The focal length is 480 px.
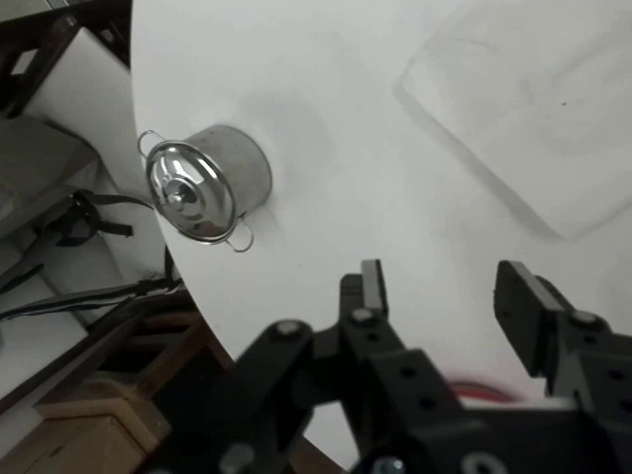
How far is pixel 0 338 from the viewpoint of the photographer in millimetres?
1061

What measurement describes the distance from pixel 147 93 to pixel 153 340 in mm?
729

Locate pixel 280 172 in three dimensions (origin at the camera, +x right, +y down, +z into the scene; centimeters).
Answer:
(-3.3, -6.1, 45.8)

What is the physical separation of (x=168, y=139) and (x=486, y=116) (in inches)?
12.41

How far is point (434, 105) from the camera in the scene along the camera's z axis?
353 mm

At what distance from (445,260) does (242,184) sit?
191 mm

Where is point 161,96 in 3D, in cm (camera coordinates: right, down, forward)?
(-14.7, -13.5, 47.7)

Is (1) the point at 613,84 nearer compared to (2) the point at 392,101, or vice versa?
(1) the point at 613,84

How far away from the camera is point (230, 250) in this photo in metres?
0.547

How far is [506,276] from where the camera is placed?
166 mm

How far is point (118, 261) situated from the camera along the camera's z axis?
1124mm

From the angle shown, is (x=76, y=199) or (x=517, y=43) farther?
(x=76, y=199)

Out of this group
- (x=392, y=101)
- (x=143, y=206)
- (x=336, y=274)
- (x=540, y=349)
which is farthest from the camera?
(x=143, y=206)

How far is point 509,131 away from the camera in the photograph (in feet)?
1.112

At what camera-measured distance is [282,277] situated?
1.742 ft

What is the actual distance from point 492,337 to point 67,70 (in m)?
0.718

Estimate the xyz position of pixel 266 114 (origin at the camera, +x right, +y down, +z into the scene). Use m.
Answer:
(-0.043, -0.109, 0.432)

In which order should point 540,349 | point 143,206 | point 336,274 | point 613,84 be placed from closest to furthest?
point 540,349 < point 613,84 < point 336,274 < point 143,206

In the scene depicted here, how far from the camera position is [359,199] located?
432 millimetres

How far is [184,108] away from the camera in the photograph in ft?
1.546

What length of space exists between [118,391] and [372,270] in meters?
0.949

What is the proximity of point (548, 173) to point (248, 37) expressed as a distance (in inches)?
10.20
